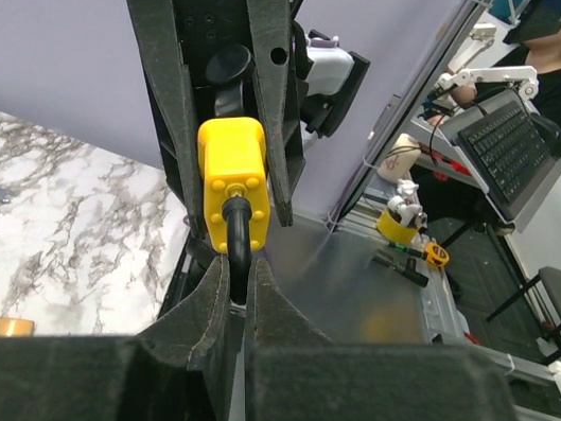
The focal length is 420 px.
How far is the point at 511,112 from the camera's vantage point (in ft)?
2.517

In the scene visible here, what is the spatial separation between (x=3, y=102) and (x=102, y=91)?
0.227m

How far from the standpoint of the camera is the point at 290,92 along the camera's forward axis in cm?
21.9

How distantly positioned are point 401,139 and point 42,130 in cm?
86.0

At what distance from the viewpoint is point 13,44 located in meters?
0.760

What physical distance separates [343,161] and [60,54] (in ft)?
1.942

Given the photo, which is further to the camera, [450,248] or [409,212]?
[450,248]

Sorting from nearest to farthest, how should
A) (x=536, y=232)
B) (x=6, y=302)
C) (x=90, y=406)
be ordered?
(x=90, y=406) → (x=6, y=302) → (x=536, y=232)

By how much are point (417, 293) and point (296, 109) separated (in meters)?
0.775

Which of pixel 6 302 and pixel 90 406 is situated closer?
pixel 90 406

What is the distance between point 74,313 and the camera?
1.922 feet

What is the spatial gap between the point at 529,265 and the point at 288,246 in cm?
228.1

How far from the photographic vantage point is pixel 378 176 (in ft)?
3.908

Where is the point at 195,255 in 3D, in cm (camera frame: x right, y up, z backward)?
(-12.6, -6.6, -61.0)

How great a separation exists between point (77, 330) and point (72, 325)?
0.011 metres

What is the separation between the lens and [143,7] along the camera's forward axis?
189 millimetres

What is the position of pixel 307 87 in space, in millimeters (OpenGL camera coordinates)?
(22, 105, -357)

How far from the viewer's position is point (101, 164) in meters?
0.819

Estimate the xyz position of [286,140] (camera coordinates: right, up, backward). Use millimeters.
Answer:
(3, 36, -216)

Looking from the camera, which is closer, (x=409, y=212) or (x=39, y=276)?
(x=39, y=276)

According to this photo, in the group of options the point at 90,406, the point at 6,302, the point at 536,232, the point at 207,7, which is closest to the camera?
the point at 90,406

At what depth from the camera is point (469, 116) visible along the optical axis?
2.228ft

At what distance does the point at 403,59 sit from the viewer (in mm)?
739
